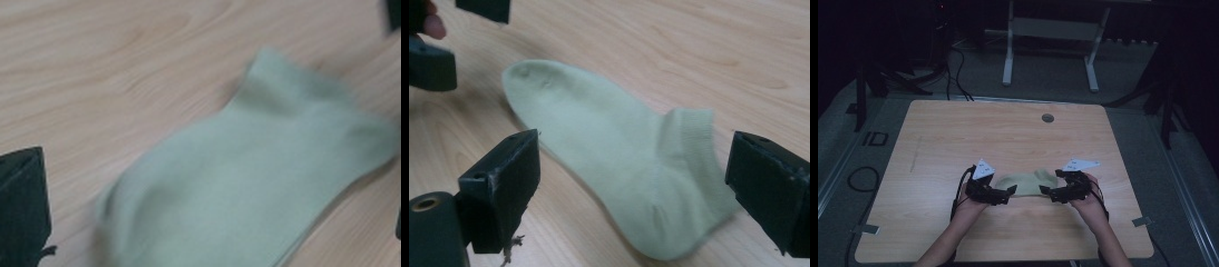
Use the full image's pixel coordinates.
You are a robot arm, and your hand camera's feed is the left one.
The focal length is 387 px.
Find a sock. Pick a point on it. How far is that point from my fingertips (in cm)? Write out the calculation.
Where the fingertips would meet: pixel (221, 179), depth ≈ 11.4 cm
Sock: pixel (238, 207), depth ≈ 18.1 cm
Forward = object depth - fingertip depth = 18.1 - 11.4 = 6.7 cm
Right of the fingertips ≈ 1.4 cm
Down from the fingertips ≈ 1.8 cm
Total distance = sqrt(forward^2 + right^2 + down^2) = sqrt(6.7^2 + 1.4^2 + 1.8^2) = 7.1 cm
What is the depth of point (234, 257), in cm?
16.4
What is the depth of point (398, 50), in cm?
31.8
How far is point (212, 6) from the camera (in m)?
0.308
